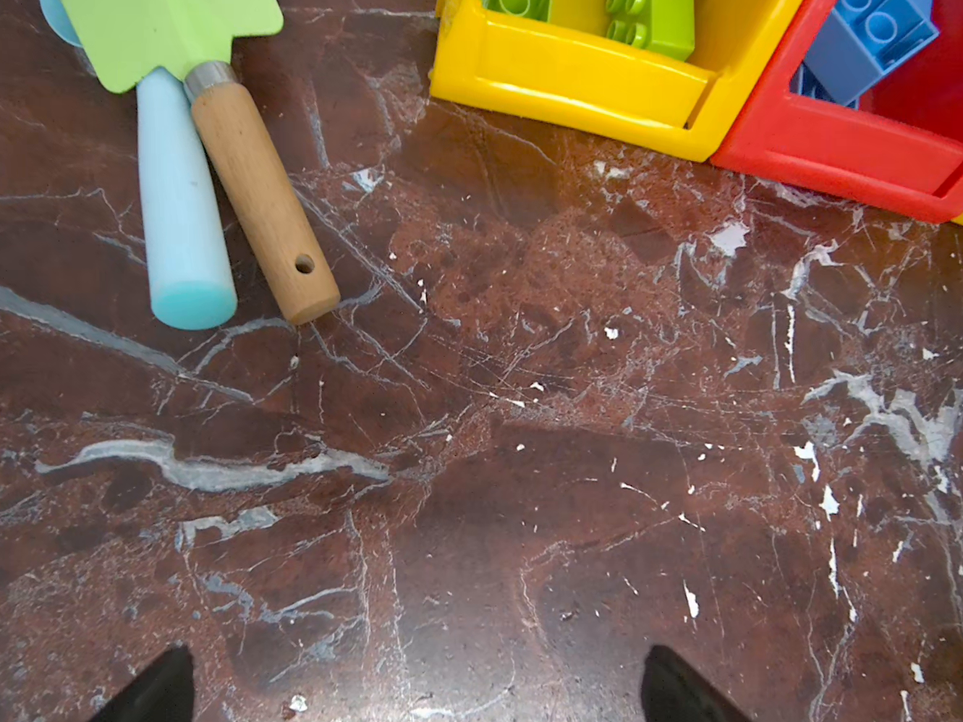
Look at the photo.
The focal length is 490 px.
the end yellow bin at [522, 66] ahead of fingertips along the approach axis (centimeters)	15.3
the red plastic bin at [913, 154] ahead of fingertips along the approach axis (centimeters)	16.0
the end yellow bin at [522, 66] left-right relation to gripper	right
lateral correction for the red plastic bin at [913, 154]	right
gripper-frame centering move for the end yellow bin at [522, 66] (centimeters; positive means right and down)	[4.2, -11.0]
